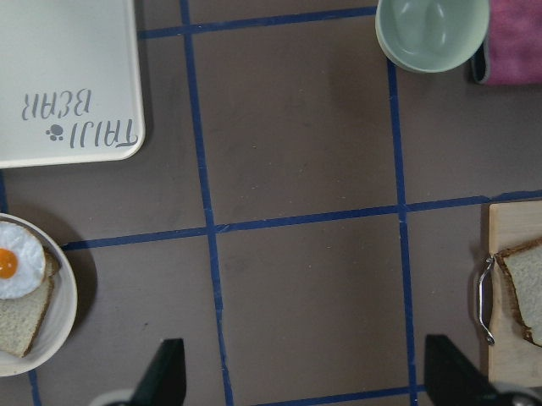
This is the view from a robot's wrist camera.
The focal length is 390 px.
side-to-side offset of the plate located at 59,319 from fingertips Something like 10.9 inches to the left.
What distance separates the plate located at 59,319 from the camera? It's about 19.1 inches away.
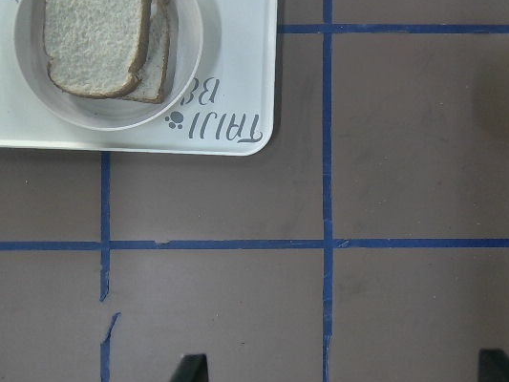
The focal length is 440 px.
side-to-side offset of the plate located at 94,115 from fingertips Something like 9.7 inches to the left.
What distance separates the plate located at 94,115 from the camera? It's about 19.2 inches away.
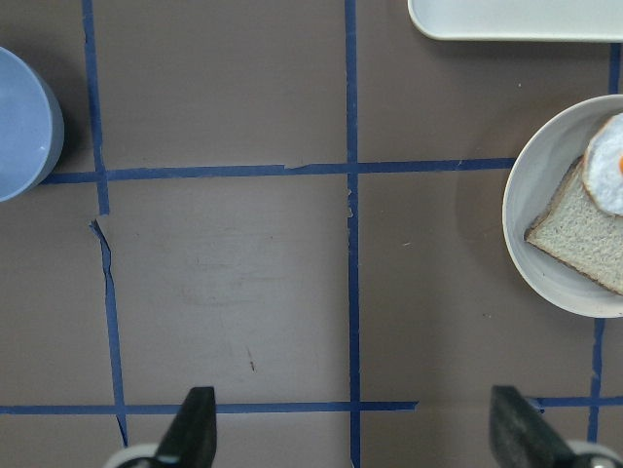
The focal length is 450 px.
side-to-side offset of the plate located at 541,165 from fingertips Something like 7.6 inches to the right.
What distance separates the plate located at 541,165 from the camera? It's about 16.3 inches away.
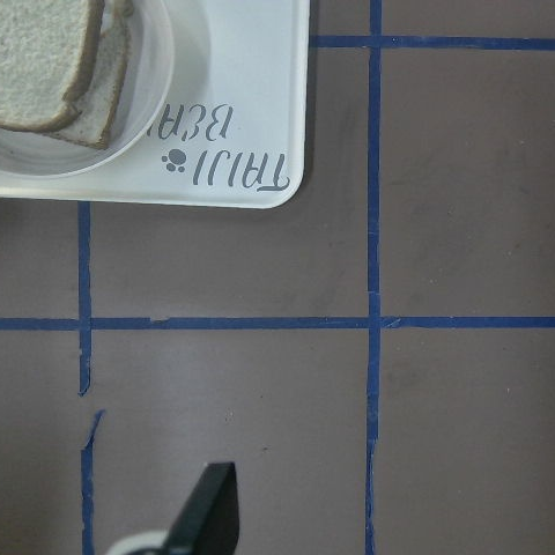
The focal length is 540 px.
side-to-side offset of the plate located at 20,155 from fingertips Something like 11.6 inches to the left.
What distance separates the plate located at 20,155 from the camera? It's about 17.6 inches away.
